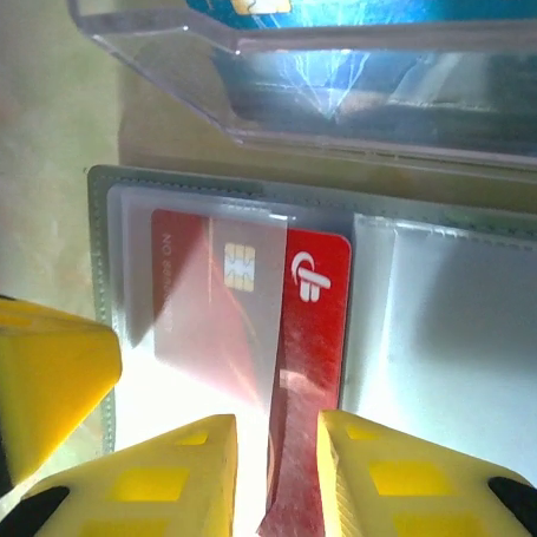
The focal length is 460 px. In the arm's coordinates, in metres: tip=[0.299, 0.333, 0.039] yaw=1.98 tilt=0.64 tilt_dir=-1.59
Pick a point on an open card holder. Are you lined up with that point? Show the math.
Open card holder: pixel (477, 326)
Going straight down, the gripper lands at: (313, 402)
Error right in the picture ≈ 0.033 m
Error up in the picture ≈ 0.023 m
Picture right, in the arm's axes = (cos(yaw), sin(yaw)) = (cos(1.98), sin(1.98)) = (-0.398, 0.917)
Picture up, in the arm's axes = (-sin(yaw), cos(yaw)) = (-0.917, -0.398)
Move = error right × picture right + error up × picture up = 0.033 × (-0.398, 0.917) + 0.023 × (-0.917, -0.398) = (-0.034, 0.021) m
Goal = tip + move = (0.299, 0.333) + (-0.034, 0.021) = (0.265, 0.354) m
Length of the move = √((-0.034)² + 0.021²) = 0.040 m
Lined up (within 0.02 m)? 0.040 ≥ 0.02, so no
